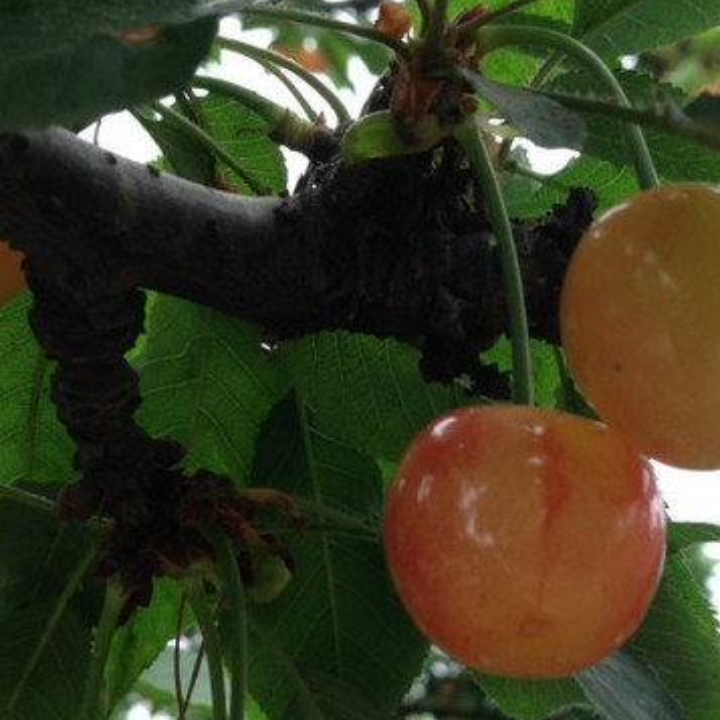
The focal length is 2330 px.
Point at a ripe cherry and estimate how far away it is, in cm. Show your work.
Location: (690, 323)
Edge pixels: (666, 186), (718, 466)
Apparent size = √((718 − 666)² + (466 − 186)²) = 285 px
Real size ≈ 2.2 cm
Distance = focal length × real size / apparent size = 2330 × 2.2 / 285 = 18.0 cm
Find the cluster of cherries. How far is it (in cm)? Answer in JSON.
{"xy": [581, 485], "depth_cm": 18.0}
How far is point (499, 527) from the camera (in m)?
0.18
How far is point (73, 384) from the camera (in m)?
0.20
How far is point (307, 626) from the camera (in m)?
0.25
